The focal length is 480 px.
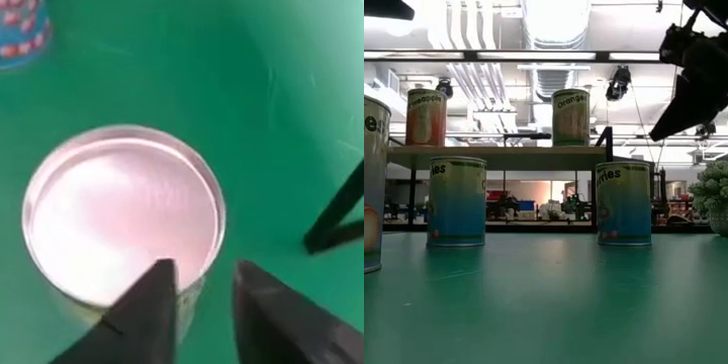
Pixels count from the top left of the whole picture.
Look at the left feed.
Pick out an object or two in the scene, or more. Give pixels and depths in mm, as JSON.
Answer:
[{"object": "can", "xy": [124, 217], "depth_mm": 160}]

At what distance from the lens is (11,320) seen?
0.784ft

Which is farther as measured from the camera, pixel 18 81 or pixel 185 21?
pixel 185 21

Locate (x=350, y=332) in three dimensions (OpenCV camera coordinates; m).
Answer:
(0.025, 0.022, 0.071)

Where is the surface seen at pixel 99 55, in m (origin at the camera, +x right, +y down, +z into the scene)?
(-0.059, -0.089, 0.341)

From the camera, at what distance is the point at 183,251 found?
0.16 m

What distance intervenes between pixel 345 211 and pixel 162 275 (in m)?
0.15

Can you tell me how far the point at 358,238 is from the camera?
0.28 meters

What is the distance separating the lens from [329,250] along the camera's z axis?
0.28 m

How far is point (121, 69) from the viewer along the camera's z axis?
33.6cm

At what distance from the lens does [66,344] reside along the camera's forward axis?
0.24 meters

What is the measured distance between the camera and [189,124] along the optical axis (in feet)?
1.03

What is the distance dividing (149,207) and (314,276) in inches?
5.58

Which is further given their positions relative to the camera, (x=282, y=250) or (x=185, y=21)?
(x=185, y=21)

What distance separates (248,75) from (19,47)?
0.510 feet

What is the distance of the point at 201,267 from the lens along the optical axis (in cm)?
15.3

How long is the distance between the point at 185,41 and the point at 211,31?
0.077 ft

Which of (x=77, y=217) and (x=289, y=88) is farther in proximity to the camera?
(x=289, y=88)
